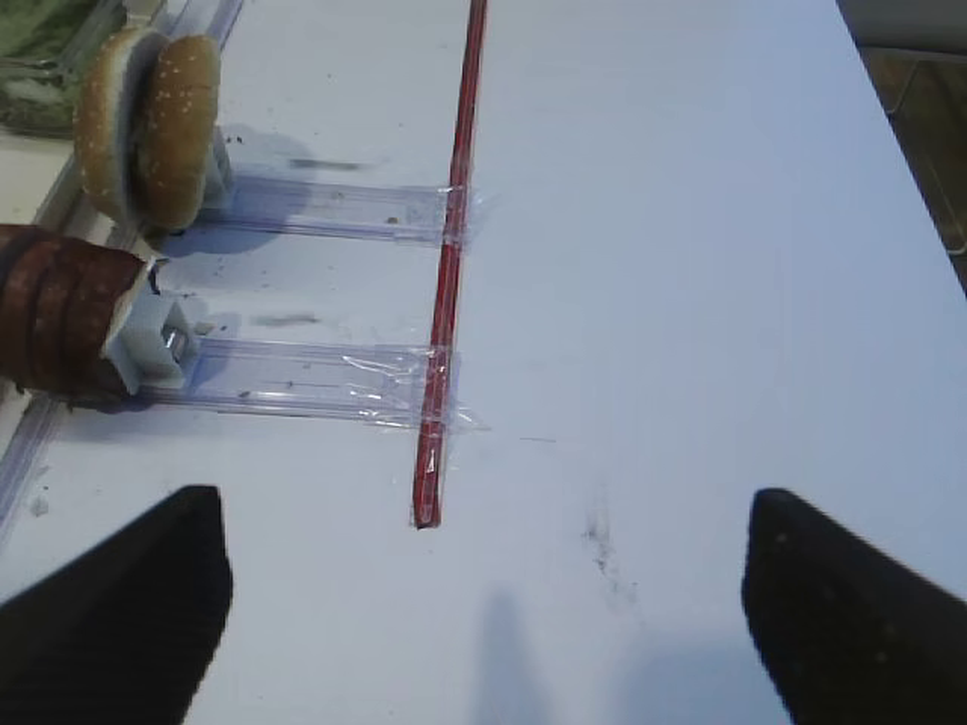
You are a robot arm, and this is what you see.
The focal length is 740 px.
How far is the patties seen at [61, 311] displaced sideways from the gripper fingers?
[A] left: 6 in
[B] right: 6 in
A

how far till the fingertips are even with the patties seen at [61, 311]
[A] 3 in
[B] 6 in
B

